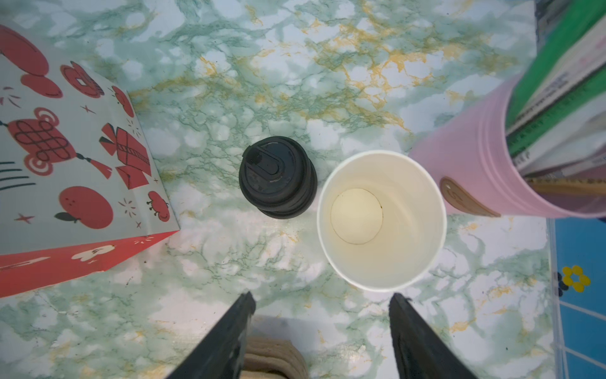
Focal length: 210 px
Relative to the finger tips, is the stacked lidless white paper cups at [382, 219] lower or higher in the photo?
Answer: higher
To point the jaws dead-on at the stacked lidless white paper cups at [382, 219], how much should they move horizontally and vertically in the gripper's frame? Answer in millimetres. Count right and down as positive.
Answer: 75, 58
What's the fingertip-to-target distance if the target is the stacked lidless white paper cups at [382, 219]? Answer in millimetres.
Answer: 170
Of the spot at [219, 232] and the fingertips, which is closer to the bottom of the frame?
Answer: the fingertips
